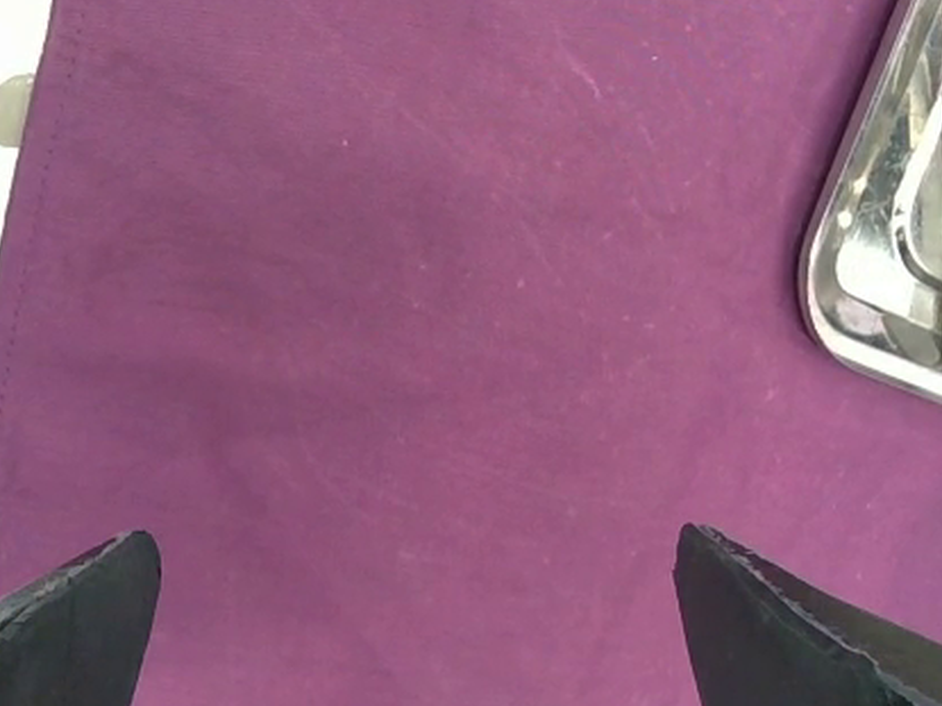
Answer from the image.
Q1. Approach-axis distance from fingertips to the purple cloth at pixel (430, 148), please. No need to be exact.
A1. about 12 centimeters

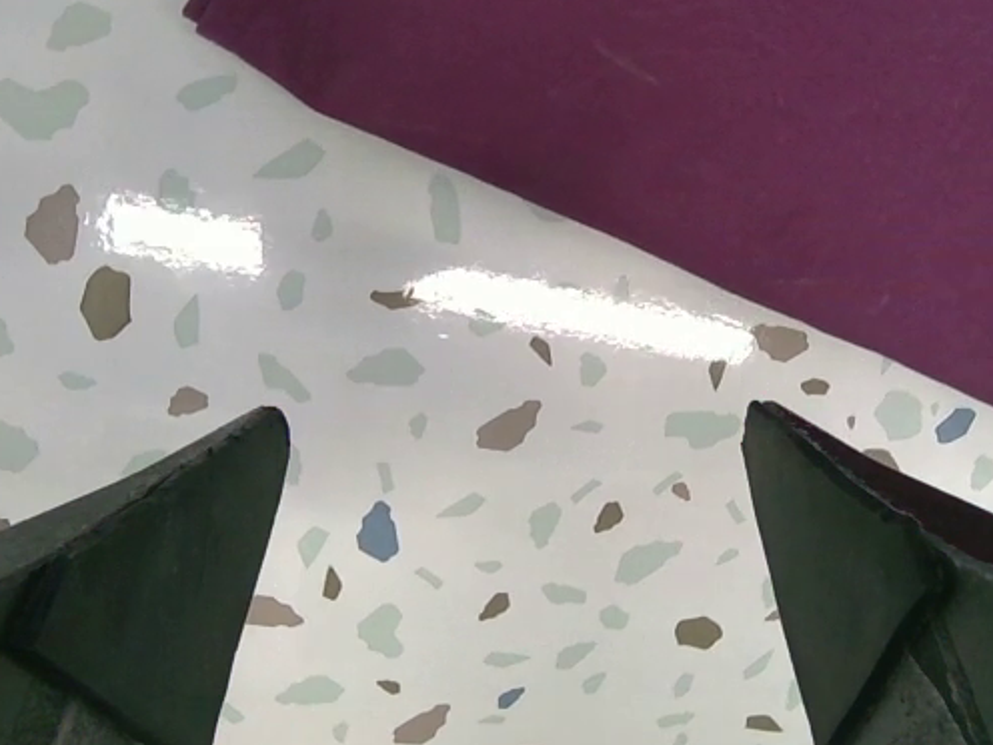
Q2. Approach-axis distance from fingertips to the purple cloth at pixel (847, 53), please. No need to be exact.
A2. about 11 centimeters

